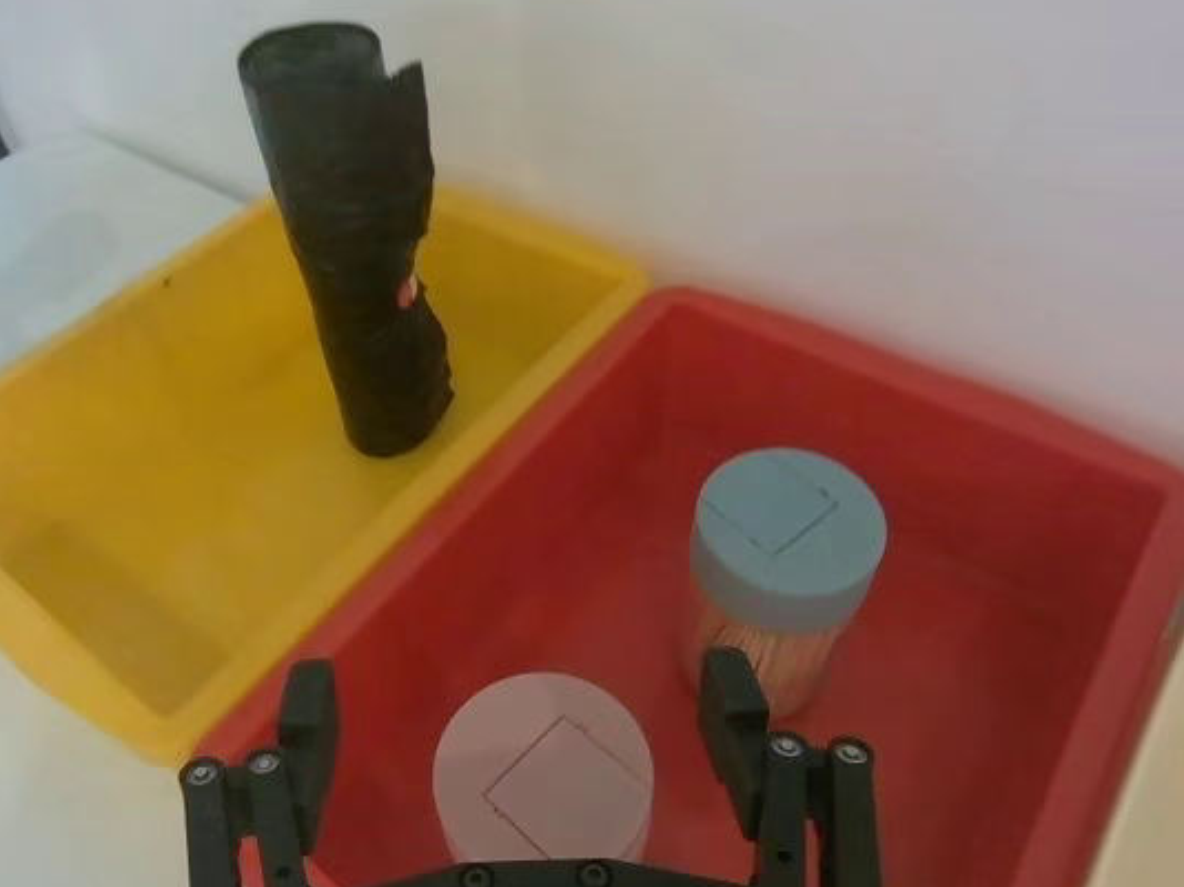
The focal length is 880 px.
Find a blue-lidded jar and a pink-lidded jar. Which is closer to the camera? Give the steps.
Blue-lidded jar: pixel (783, 553), depth ≈ 24.3 cm
Pink-lidded jar: pixel (544, 777), depth ≈ 20.7 cm
Comparison: 20.7 < 24.3
Closer to the camera: pink-lidded jar
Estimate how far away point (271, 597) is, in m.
0.364
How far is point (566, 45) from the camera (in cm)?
35.4
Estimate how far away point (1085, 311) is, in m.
0.281
